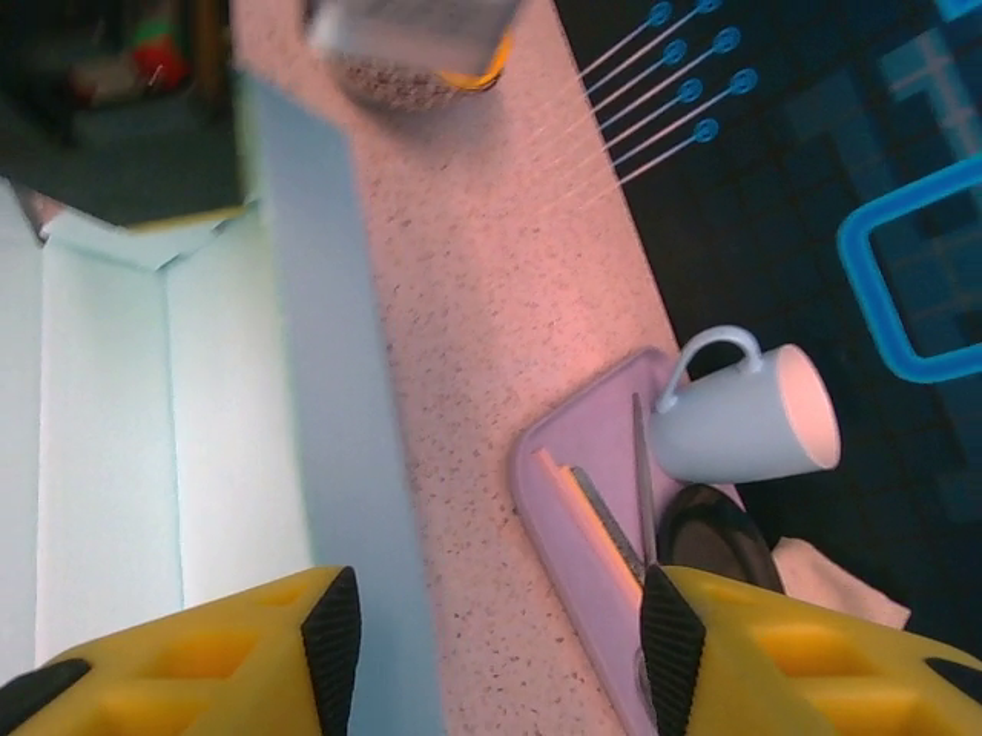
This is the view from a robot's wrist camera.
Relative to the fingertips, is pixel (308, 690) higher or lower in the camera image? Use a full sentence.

In the camera image, pixel (308, 690) appears lower than the fingertips.

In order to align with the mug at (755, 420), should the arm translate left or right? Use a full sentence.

The mug at (755, 420) is positioned to the gripper's right.

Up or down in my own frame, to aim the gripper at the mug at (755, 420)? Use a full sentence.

In the gripper's own frame, the vertical direction toward the mug at (755, 420) is down.

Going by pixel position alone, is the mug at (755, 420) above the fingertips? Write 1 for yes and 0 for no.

1.

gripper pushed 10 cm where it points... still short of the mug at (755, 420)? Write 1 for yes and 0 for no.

1

